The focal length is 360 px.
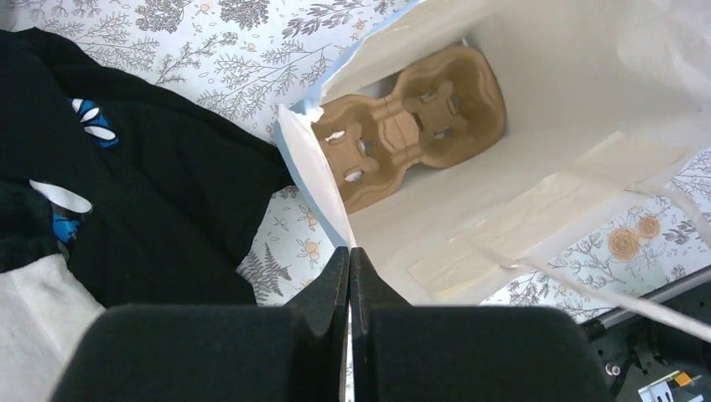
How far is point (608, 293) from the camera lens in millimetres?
423

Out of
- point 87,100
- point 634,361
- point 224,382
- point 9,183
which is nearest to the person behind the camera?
point 224,382

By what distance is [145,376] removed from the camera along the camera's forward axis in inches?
1.17

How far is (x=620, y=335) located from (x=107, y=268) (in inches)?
21.64

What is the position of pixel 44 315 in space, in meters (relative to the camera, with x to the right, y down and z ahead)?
(-0.252, 0.089, 0.288)

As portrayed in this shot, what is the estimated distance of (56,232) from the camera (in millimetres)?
325

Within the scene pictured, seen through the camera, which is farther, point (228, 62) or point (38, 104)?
point (228, 62)

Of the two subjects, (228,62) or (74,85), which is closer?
(74,85)

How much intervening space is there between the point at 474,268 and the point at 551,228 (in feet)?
0.162

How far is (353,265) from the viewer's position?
120 mm

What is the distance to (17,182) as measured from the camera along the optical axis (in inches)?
12.36

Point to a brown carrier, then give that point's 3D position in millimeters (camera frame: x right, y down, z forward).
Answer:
(411, 122), at (49, -75, 330)

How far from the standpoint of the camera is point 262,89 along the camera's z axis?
41.6cm

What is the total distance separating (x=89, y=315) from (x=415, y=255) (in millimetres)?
291

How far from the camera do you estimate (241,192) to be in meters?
0.360

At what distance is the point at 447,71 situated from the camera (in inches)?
13.03

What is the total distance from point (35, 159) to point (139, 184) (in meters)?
0.085

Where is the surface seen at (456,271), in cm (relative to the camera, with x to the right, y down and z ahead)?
(5.2, 3.5, 19.0)
